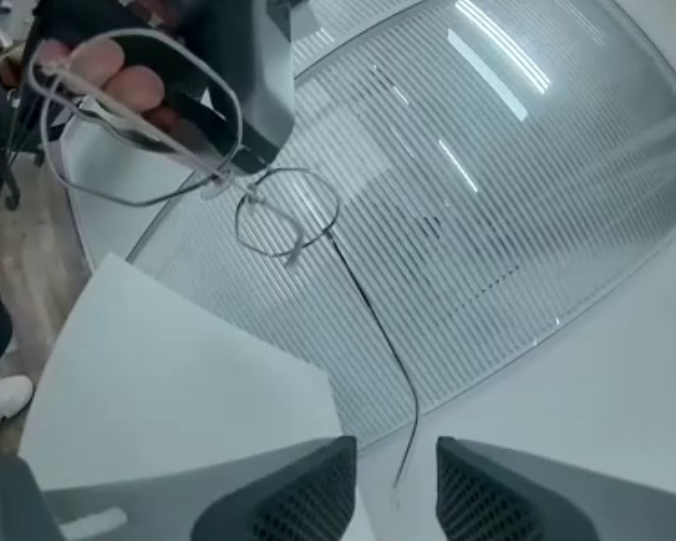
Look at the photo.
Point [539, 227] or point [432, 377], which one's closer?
Point [539, 227]
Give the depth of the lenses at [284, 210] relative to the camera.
About 78.2 centimetres
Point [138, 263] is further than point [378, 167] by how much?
About 26.2 centimetres
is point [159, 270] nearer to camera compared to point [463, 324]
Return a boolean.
False
